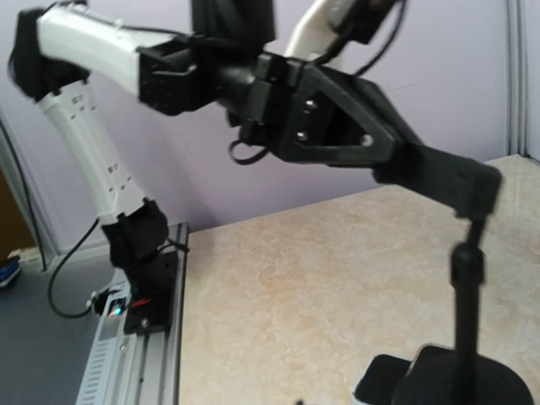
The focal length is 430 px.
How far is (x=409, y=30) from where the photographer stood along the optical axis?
2.473 ft

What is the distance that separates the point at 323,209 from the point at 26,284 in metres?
0.59

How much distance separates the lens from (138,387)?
491 millimetres

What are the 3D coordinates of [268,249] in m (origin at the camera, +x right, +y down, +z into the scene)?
(0.005, 0.077, 0.715)

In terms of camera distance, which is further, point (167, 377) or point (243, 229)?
point (243, 229)

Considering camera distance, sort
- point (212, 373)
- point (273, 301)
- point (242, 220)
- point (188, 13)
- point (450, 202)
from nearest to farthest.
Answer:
point (450, 202) < point (212, 373) < point (273, 301) < point (188, 13) < point (242, 220)

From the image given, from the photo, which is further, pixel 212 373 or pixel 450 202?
pixel 212 373

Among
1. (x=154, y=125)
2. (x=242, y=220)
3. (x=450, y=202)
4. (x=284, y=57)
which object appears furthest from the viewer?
(x=242, y=220)

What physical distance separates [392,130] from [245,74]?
0.14 m

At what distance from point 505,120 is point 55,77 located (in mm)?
865

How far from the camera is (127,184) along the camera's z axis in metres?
0.57

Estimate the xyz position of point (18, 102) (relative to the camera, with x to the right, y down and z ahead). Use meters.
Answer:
(-0.451, -0.183, 0.710)

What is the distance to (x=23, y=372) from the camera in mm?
540

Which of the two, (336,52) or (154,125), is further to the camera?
(154,125)

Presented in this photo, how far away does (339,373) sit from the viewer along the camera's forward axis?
0.46 meters

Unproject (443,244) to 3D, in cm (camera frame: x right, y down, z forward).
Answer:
(27.0, 6.3, 62.4)

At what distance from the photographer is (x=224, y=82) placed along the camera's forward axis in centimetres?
35.4

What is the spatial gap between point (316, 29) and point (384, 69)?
0.55 m

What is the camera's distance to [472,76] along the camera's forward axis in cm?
80.6

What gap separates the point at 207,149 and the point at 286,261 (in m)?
0.27

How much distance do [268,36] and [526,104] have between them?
73.0cm

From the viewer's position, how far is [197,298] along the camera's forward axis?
2.073ft

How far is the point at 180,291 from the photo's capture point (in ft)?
2.14
